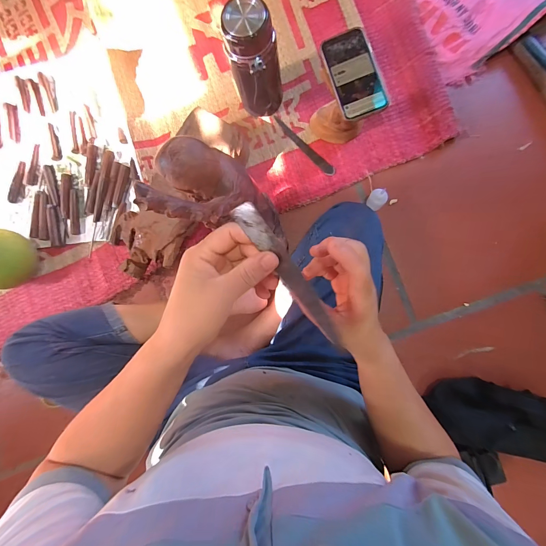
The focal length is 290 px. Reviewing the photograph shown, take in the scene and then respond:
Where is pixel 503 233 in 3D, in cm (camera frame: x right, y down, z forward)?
(47.7, -8.2, 59.9)

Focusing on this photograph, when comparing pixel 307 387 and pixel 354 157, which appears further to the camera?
pixel 354 157

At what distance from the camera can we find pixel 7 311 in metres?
0.717

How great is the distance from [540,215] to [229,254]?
2.238 ft

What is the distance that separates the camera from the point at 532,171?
597mm

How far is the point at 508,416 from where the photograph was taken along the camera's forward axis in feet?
1.742

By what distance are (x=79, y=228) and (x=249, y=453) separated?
69.2cm

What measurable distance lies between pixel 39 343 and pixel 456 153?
86.9 cm

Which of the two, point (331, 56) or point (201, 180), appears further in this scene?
point (331, 56)

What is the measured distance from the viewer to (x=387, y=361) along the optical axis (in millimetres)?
330

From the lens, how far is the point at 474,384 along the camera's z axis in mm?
560

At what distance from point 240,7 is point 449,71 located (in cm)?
46.9

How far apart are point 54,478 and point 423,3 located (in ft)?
3.311

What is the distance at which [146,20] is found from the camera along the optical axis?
2.392 feet

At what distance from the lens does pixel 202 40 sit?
713 millimetres

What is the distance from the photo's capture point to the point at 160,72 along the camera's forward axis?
0.718 meters

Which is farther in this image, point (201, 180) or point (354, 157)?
point (354, 157)

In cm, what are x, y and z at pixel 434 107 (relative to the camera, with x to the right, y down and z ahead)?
(34.5, -35.4, 62.1)

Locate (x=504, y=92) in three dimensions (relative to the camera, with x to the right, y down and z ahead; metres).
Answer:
(0.492, -0.383, 0.617)

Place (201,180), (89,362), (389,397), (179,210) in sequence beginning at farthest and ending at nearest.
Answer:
1. (89,362)
2. (389,397)
3. (201,180)
4. (179,210)

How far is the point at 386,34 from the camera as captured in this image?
2.129 ft

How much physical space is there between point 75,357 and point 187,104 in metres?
0.609

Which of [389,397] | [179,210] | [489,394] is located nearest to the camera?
[179,210]
